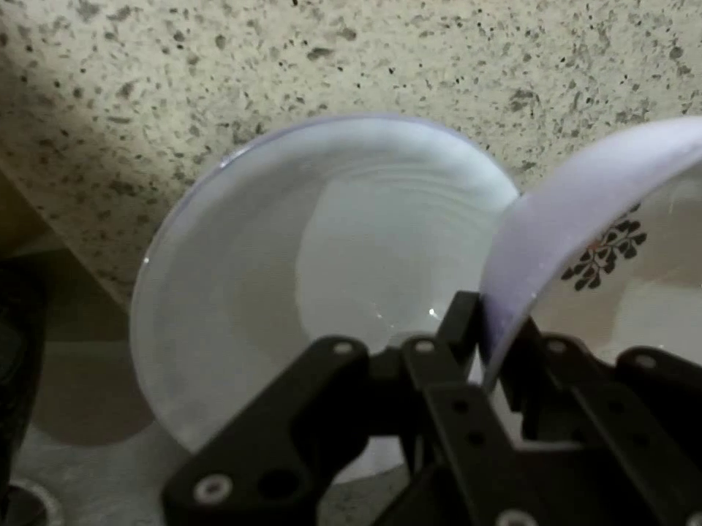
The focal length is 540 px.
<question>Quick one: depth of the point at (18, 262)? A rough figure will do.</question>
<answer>around 364mm</answer>
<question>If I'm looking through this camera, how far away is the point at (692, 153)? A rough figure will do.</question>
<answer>around 104mm</answer>
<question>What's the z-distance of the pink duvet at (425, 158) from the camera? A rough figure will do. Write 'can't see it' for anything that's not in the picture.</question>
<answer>can't see it</answer>
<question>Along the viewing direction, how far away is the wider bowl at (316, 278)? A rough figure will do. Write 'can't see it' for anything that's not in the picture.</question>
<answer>around 259mm</answer>
